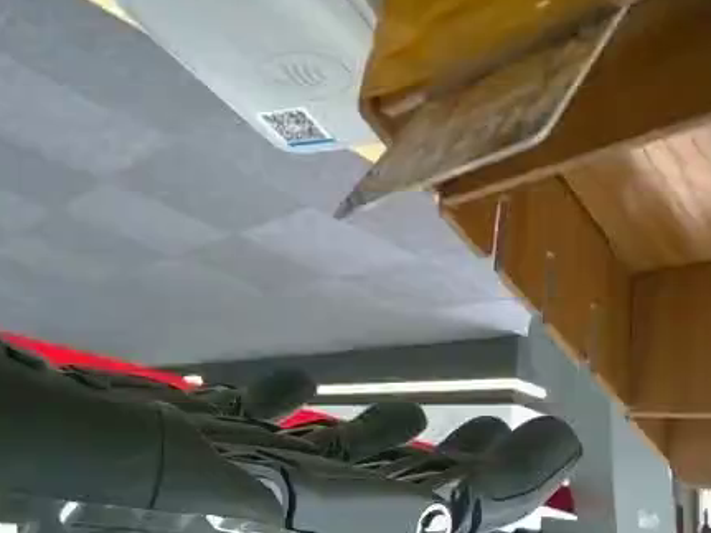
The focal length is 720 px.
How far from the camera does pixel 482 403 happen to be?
336.7cm

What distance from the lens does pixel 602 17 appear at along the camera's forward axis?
133 millimetres

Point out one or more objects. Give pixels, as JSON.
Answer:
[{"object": "brownish card", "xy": [485, 121]}]

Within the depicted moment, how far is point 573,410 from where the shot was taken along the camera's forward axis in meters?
1.31

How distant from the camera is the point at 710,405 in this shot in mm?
216
